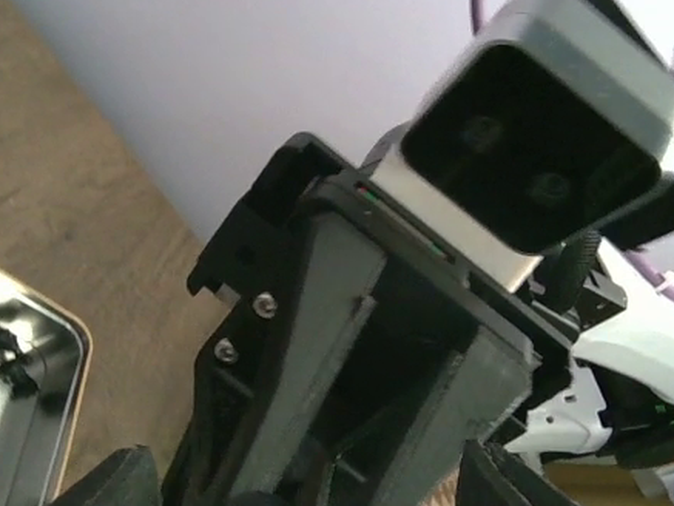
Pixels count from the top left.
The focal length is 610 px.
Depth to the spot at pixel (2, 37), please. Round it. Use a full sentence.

The range from the camera to the spot at pixel (2, 37) is 55 cm.

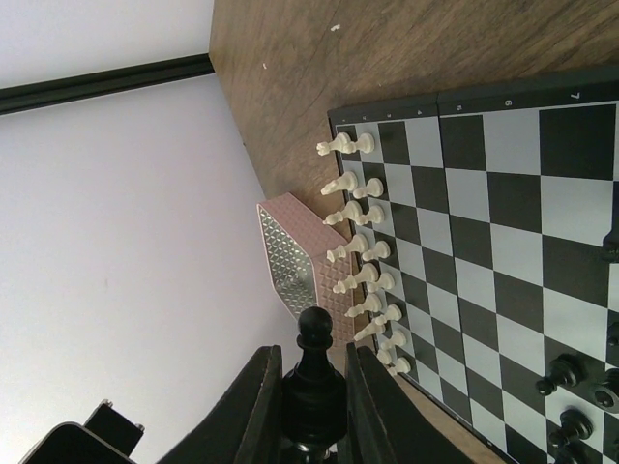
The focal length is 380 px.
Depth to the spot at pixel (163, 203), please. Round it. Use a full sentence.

The range from the camera to the spot at pixel (163, 203) is 69 cm.

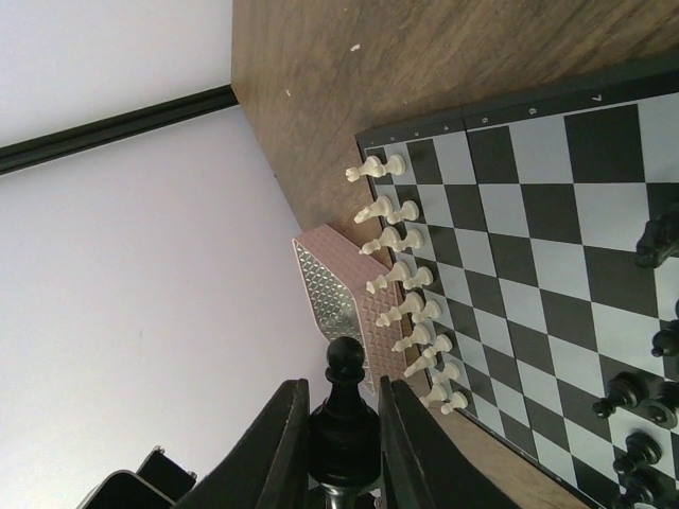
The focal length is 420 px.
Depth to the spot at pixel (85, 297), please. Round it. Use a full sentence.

The range from the camera to the spot at pixel (85, 297) is 65 cm.

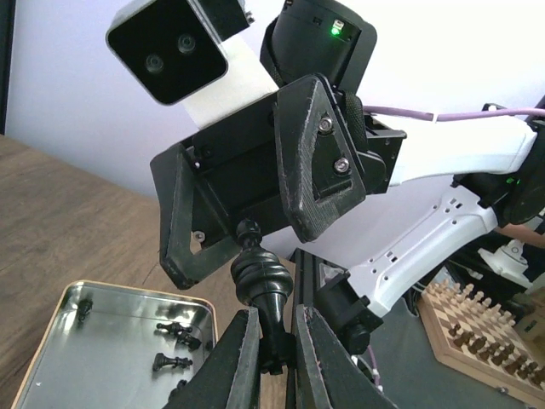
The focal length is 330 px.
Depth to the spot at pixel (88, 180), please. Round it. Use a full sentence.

The range from the camera to the spot at pixel (88, 180) is 68 cm.

